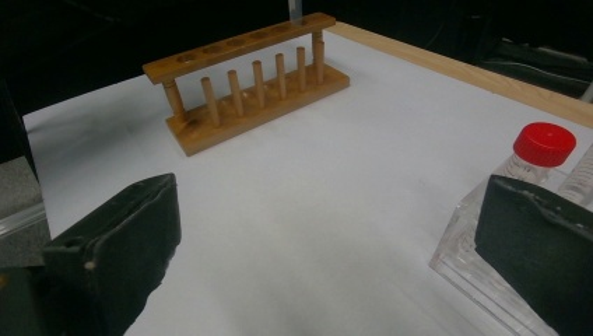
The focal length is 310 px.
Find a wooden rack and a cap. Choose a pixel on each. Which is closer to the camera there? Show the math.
Wooden rack: pixel (209, 123), depth: about 35.6 cm
Cap: pixel (544, 144), depth: about 13.4 cm
Comparison: 13.4 < 35.6
Answer: cap
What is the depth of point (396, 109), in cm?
38.1
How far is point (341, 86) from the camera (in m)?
0.418
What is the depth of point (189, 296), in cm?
22.2
